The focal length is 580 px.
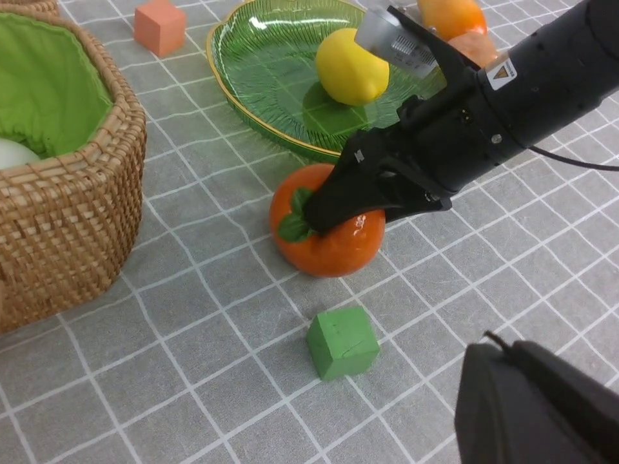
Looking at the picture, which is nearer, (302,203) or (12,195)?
(12,195)

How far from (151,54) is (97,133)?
0.318 metres

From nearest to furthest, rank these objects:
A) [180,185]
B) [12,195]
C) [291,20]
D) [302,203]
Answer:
[12,195]
[302,203]
[180,185]
[291,20]

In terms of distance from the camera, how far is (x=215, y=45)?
58.3 cm

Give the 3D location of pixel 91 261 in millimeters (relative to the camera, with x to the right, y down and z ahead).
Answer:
(-135, 19, 353)

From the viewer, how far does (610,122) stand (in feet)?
2.491

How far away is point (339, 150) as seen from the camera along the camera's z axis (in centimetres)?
57.4

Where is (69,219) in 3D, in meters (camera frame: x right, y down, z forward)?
(-0.131, -0.007, 0.314)

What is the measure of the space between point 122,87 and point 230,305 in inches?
6.69

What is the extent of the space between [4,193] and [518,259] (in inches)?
17.10

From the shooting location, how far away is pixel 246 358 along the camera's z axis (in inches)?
15.85

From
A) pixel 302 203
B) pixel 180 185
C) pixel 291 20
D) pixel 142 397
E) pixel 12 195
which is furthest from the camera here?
pixel 291 20

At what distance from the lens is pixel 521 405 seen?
9.4cm

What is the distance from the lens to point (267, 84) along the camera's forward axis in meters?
0.625

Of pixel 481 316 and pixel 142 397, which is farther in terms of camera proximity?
pixel 481 316

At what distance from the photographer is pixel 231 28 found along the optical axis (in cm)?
60.6

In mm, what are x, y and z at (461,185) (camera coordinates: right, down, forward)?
(97, -29, 380)

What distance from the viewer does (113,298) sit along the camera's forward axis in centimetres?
40.2

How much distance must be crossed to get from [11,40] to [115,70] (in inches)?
3.05

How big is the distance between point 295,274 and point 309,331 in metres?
0.063

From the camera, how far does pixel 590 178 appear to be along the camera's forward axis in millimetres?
667

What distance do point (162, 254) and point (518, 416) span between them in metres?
0.377

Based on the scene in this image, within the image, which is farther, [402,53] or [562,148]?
[562,148]
